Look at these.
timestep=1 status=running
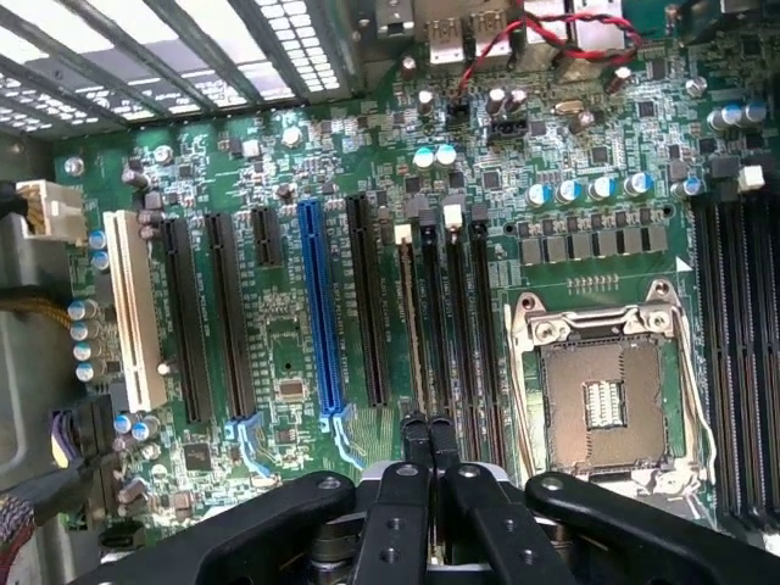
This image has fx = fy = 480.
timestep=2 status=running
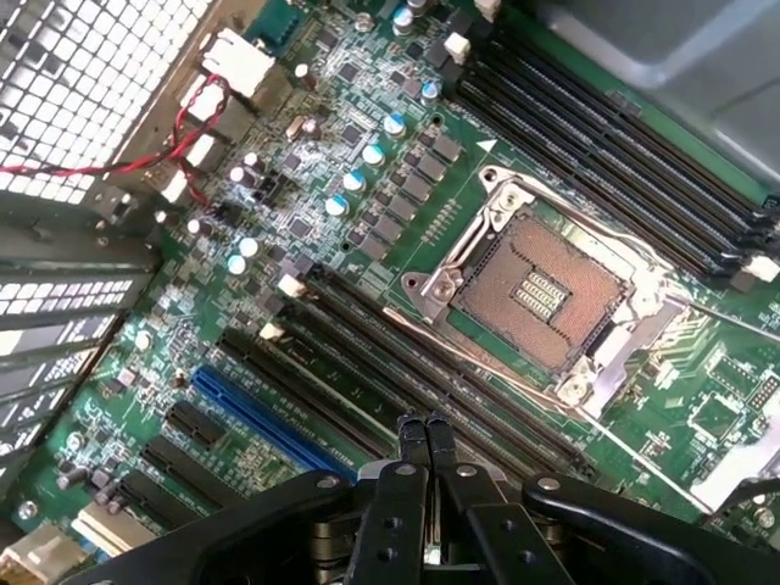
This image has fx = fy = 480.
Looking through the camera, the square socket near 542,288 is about 20.4 cm away.
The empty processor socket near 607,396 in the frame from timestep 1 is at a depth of 20.4 cm.
